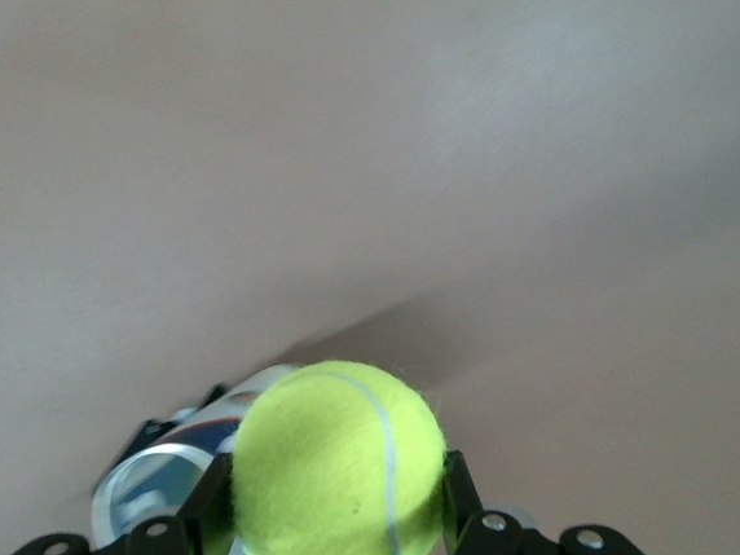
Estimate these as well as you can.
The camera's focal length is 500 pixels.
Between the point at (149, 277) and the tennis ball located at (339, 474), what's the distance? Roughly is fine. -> 35 centimeters
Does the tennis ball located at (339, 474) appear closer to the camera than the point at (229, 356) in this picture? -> yes
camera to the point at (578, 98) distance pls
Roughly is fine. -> 40 centimeters
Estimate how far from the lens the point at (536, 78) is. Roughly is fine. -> 39 centimeters
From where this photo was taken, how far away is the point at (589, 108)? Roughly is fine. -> 40 centimeters
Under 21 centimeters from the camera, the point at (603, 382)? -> no
